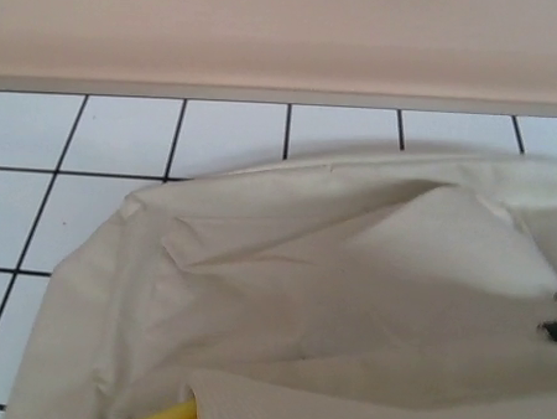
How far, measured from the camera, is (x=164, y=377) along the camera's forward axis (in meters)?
0.312

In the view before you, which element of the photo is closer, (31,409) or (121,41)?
(31,409)

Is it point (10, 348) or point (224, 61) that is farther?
point (224, 61)

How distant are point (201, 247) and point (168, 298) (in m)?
0.047

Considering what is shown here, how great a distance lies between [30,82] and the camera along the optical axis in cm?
48.6

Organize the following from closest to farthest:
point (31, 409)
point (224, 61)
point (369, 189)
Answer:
point (31, 409) < point (369, 189) < point (224, 61)

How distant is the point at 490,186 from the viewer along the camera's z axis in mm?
400

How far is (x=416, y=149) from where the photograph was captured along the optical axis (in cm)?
44.0

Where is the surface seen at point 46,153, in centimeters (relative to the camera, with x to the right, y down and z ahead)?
(-21.2, -5.2, 43.0)

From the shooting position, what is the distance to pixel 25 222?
386mm

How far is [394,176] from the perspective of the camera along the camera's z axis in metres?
0.402

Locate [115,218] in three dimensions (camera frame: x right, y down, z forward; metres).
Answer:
(-0.131, 0.007, 0.385)

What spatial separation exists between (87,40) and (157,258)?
0.243 meters

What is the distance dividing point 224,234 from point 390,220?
0.126m

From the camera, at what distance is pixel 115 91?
479 millimetres

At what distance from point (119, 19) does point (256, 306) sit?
0.296 metres

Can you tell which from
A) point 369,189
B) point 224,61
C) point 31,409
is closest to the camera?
point 31,409

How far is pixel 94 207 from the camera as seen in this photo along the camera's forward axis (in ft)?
1.299

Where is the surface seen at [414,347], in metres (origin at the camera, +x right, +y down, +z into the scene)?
(0.087, 0.090, 0.322)

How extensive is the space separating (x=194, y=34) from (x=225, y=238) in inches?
8.00

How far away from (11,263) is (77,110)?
0.170 m

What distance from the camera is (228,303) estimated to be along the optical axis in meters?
0.350

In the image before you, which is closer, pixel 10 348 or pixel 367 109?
pixel 10 348
